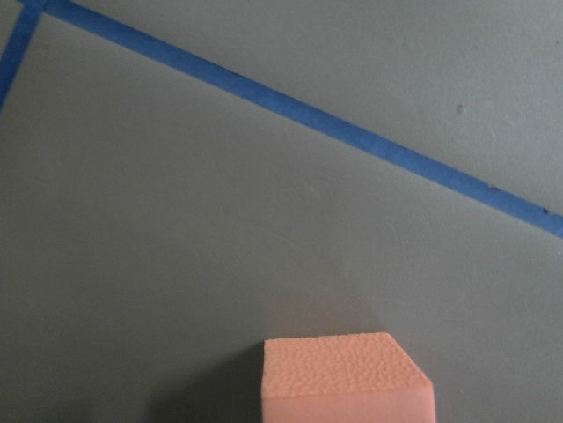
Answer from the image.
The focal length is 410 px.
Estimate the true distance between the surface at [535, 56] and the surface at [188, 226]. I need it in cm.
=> 18.8 cm
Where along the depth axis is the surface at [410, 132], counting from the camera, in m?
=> 0.198 m
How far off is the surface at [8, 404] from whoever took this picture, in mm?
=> 194 mm
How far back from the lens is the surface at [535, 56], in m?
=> 0.199 m
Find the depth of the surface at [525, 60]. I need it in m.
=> 0.199 m
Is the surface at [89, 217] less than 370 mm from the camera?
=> yes
